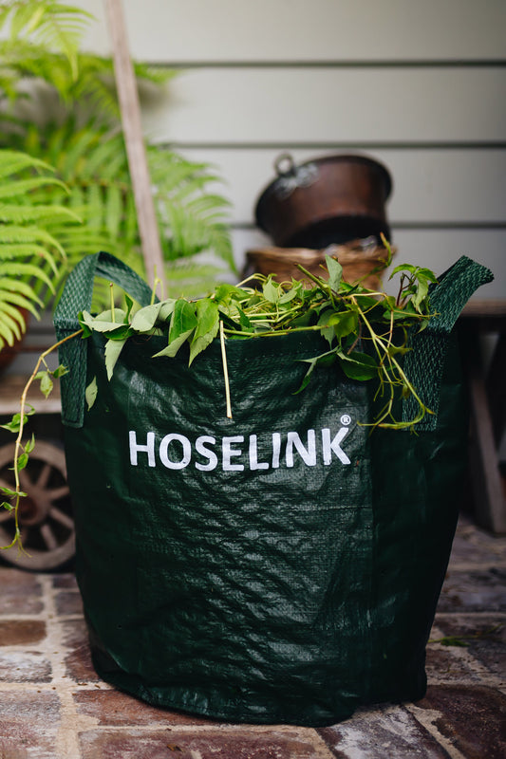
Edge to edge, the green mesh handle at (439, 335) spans 0.034 m.
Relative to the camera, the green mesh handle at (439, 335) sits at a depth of 0.977 m.
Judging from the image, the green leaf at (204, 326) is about 0.072 m long.
